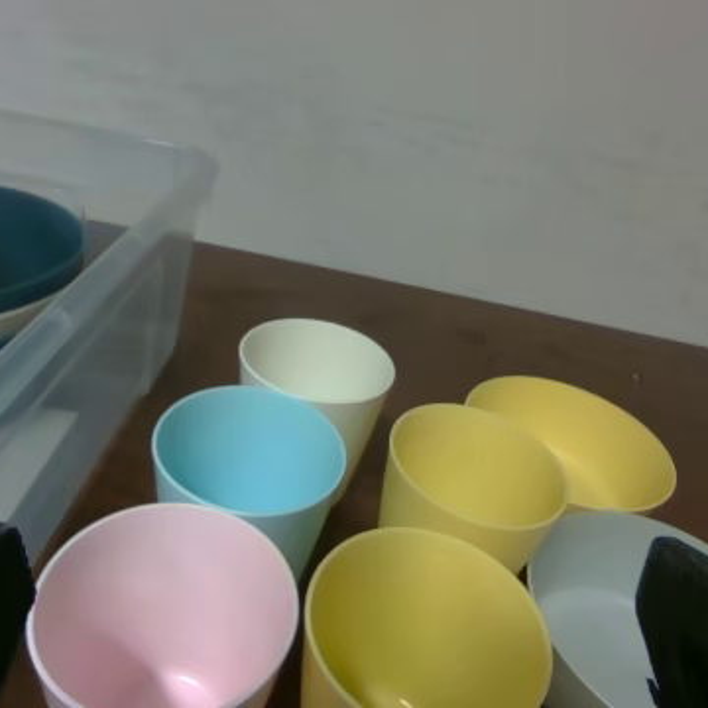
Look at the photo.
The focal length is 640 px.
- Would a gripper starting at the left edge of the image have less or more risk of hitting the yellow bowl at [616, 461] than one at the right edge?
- Less
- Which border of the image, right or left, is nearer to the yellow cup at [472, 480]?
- Right
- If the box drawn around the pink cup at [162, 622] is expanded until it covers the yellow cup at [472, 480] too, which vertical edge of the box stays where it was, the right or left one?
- Left
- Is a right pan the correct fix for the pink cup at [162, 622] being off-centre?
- No
